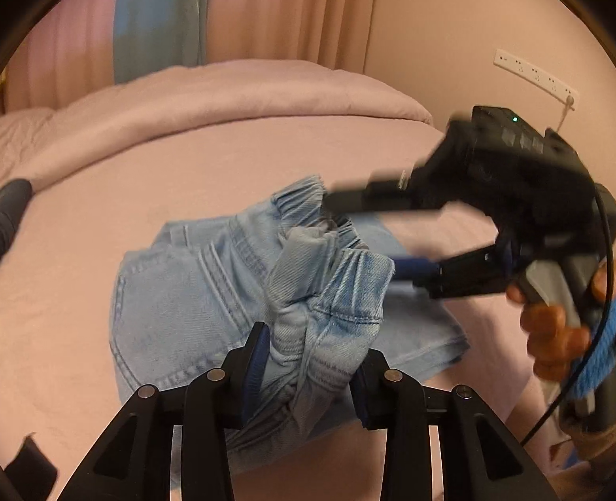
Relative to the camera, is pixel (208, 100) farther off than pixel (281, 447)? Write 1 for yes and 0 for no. 1
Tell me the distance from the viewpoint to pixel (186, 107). Its depth is about 407 mm.
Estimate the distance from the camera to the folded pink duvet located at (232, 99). 445 mm from the camera.
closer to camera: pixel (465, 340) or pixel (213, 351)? Looks like pixel (213, 351).
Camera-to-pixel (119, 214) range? Its depth is about 245 mm.
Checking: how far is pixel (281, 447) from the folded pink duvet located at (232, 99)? About 578 mm apart.
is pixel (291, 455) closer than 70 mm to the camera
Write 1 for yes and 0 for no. 0
